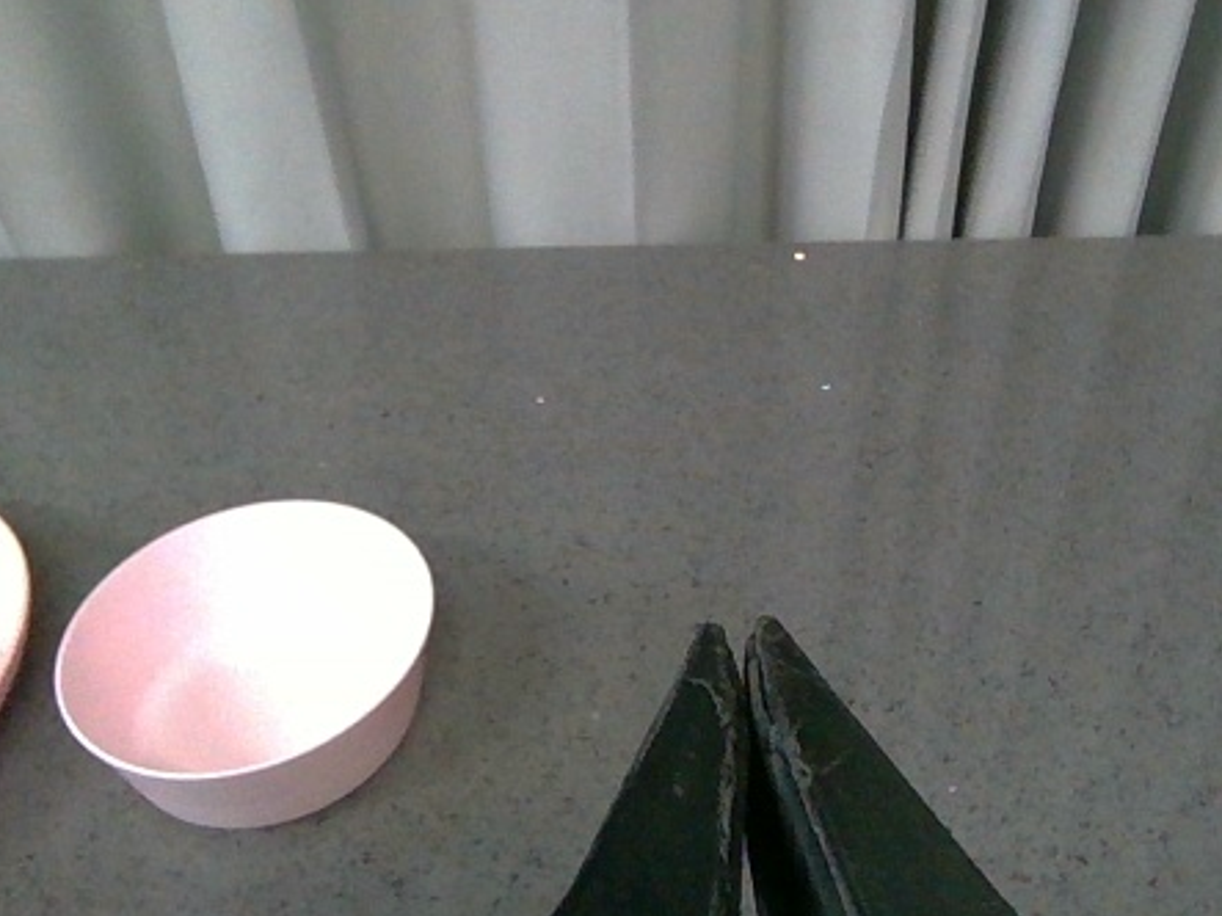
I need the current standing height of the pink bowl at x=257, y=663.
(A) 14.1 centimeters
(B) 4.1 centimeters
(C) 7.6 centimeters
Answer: (B)
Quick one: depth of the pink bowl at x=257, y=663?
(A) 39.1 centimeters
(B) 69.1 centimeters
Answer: (A)
